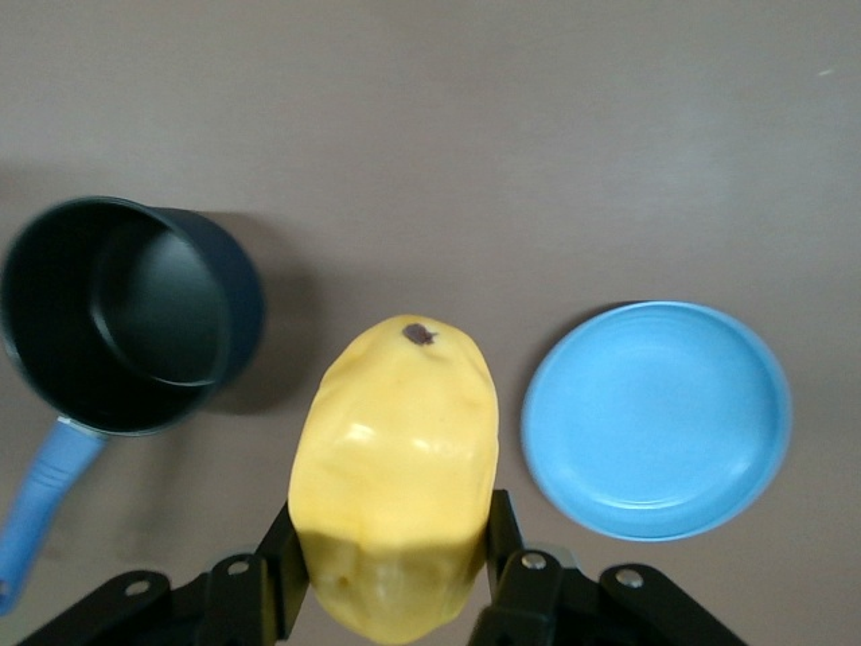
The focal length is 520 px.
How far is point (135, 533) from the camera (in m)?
0.494
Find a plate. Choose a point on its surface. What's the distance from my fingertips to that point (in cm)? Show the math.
Where the fingertips would meet: at (399, 514), depth ≈ 16.4 cm
Plate: at (659, 407), depth ≈ 42.0 cm
Ahead = object depth - fingertip depth = 42.0 - 16.4 = 25.6 cm
Right of the fingertips ≈ 19.4 cm
Down from the fingertips ≈ 0.7 cm
Straight-line distance = sqrt(ahead^2 + right^2 + down^2) = sqrt(25.6^2 + 19.4^2 + 0.7^2) = 32.1 cm
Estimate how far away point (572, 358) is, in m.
0.412
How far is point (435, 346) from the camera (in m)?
0.130
